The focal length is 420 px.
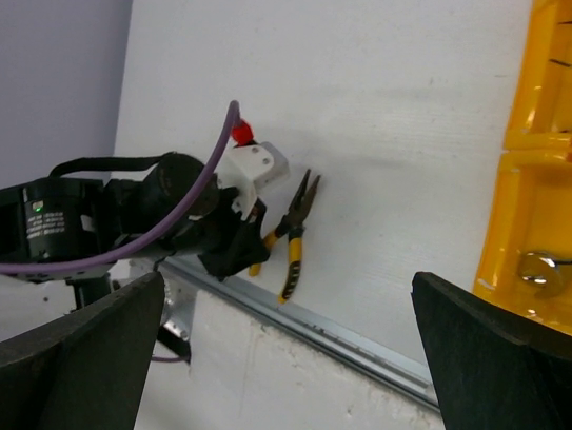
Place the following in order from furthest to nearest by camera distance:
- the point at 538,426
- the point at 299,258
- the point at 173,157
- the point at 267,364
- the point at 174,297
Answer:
the point at 174,297
the point at 267,364
the point at 299,258
the point at 173,157
the point at 538,426

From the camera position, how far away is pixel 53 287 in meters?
0.525

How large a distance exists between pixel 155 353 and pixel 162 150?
1.126 feet

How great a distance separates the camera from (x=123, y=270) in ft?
2.426

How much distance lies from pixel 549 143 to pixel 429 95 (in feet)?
0.503

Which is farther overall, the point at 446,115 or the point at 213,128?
the point at 213,128

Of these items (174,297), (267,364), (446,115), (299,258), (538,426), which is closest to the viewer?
(538,426)

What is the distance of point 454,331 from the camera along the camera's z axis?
109 millimetres

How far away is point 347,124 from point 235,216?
0.160 m

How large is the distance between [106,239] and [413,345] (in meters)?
0.297

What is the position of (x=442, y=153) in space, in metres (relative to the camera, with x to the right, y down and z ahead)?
(0.147, -0.058, 0.384)

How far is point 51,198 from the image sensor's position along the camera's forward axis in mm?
318

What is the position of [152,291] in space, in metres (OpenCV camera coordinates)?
(-0.044, 0.025, 0.137)

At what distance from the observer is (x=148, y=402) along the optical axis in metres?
0.711

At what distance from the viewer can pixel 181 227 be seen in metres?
0.353

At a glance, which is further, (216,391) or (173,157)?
(216,391)

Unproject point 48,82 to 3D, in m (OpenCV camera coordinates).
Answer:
(-0.433, -0.241, 0.755)

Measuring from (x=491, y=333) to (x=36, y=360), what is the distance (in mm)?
91

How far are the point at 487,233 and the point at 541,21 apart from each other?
0.160m

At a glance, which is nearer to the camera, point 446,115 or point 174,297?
point 446,115

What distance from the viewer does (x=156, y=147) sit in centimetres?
71.6

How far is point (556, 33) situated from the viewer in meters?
0.293

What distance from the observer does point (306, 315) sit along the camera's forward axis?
1.609 feet
